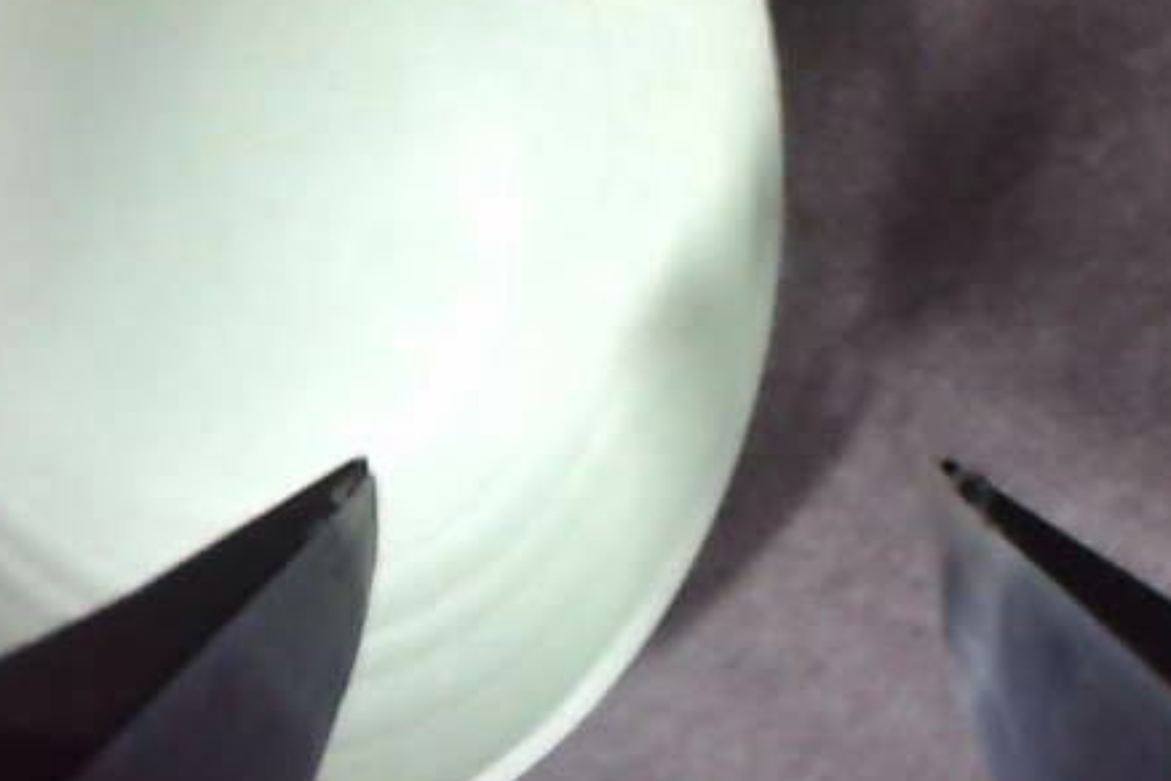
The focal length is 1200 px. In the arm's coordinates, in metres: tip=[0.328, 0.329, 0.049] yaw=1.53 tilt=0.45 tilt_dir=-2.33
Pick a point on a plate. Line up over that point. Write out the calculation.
Plate: at (290, 108)
Where the gripper would land: (694, 472)
Error right in the image ≈ -0.069 m
Error up in the image ≈ 0.043 m
Image right, in the arm's axes = (cos(yaw), sin(yaw)) = (cos(1.53), sin(1.53)) = (0.041, 0.999)
Image up, in the arm's axes = (-sin(yaw), cos(yaw)) = (-0.999, 0.041)
Move = error right × image right + error up × image up = -0.069 × (0.041, 0.999) + 0.043 × (-0.999, 0.041) = (-0.046, -0.067) m
Goal = tip + move = (0.328, 0.329) + (-0.046, -0.067) = (0.282, 0.262) m
Distance to move = √((-0.046)² + (-0.067)²) = 0.081 m
Lined up before moving (within 0.02 m)? 0.081 ≥ 0.02, so no
